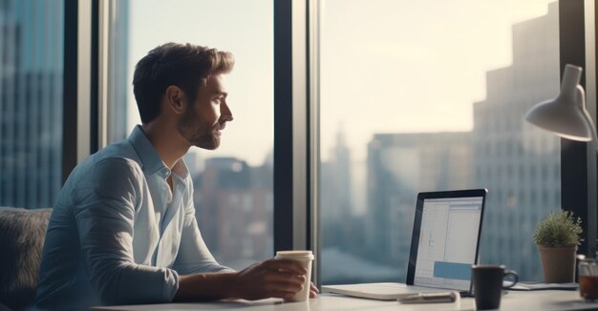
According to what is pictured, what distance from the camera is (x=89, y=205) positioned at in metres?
1.71

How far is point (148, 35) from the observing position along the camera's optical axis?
8.47ft

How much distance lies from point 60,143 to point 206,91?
0.83 metres

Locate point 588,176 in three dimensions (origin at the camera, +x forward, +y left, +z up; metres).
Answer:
(2.77, -1.14, -0.08)

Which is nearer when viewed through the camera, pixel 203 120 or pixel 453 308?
pixel 453 308

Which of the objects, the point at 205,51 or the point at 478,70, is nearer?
the point at 205,51

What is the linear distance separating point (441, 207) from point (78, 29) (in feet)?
4.41

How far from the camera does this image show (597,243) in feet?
8.77

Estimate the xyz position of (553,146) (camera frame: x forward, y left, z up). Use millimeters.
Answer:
(2859, -1029, 37)

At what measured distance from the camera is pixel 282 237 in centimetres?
237

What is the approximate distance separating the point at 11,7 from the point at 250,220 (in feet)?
4.72

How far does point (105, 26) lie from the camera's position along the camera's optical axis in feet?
8.16

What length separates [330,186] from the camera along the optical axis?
2.50 meters

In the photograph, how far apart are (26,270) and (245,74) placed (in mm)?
992

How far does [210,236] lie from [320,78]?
0.68 m

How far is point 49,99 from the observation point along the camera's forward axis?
2.74 m

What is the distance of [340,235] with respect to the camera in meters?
2.51

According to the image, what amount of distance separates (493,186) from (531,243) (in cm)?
27

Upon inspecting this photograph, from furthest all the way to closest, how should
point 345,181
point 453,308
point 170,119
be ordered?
point 345,181
point 170,119
point 453,308

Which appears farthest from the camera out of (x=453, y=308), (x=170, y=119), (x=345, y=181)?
(x=345, y=181)

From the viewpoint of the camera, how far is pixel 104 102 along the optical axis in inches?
97.7

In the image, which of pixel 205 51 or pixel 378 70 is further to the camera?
pixel 378 70

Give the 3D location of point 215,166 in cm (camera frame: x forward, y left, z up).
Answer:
(253, 30, -4)
